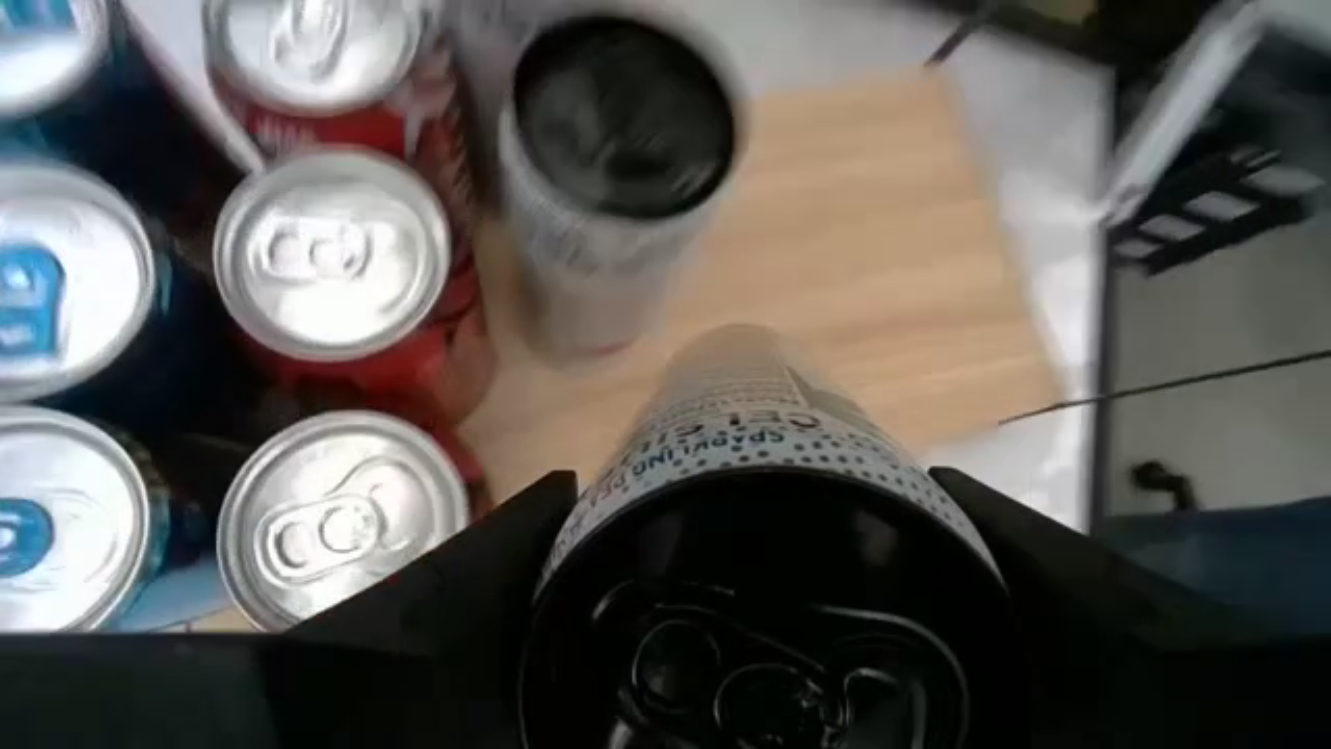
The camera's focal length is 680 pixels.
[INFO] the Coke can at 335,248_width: 4.8 cm
